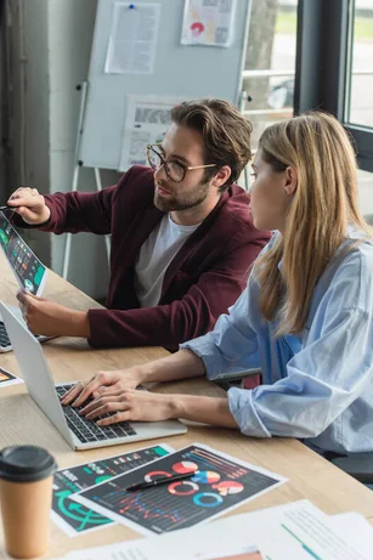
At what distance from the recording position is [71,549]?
120 centimetres

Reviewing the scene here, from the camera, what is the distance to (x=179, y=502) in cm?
132

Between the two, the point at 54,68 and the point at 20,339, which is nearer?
the point at 20,339

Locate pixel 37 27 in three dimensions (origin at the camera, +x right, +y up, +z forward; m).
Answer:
(-0.66, 1.11, 4.01)

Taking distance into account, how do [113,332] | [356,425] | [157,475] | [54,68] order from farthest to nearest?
[54,68] → [113,332] → [356,425] → [157,475]

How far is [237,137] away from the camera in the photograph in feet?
7.20

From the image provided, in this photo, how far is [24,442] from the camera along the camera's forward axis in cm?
153

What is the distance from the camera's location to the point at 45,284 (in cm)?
237

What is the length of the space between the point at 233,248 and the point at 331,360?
67cm

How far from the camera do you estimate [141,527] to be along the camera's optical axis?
49.4 inches

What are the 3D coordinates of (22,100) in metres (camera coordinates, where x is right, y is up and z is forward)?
(-0.76, 0.83, 4.21)

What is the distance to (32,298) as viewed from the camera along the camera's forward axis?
203 centimetres

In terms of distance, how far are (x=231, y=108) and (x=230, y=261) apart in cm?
38

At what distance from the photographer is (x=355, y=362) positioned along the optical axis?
1537 mm

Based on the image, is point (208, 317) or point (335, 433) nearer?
point (335, 433)

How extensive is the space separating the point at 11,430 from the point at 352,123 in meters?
2.14

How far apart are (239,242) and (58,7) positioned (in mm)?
2165

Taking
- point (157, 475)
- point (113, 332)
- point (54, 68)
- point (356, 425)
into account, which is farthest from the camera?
point (54, 68)

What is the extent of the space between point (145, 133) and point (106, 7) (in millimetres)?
547

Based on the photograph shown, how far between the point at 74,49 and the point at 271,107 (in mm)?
911

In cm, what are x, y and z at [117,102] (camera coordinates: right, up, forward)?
(-29, 73, 376)

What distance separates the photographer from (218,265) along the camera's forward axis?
7.03ft

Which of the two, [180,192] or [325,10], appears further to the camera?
[325,10]
